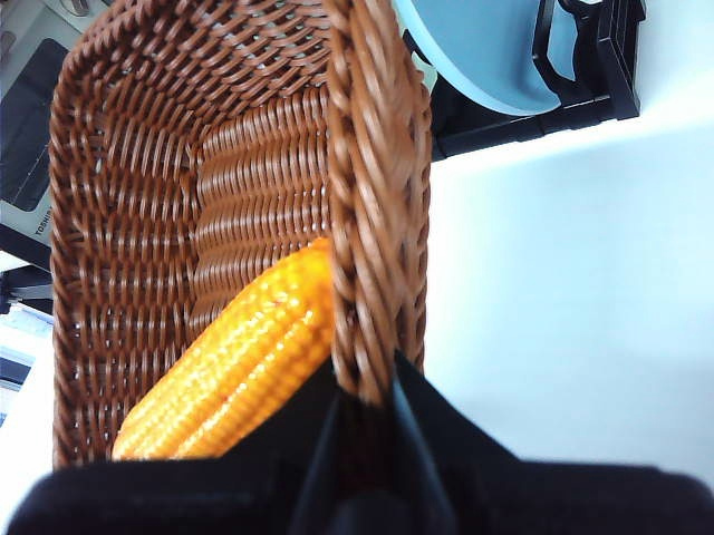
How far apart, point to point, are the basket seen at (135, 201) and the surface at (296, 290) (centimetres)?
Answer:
About 15.6 centimetres.
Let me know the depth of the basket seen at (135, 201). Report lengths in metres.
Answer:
Estimated at 0.252 metres.
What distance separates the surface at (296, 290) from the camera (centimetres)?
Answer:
The camera is 13.6 centimetres from the surface at (296, 290).
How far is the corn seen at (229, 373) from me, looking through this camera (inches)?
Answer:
I'd estimate 5.5 inches.
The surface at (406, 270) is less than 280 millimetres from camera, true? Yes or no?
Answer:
Yes
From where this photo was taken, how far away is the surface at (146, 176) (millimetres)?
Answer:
Roughly 255 millimetres from the viewpoint.
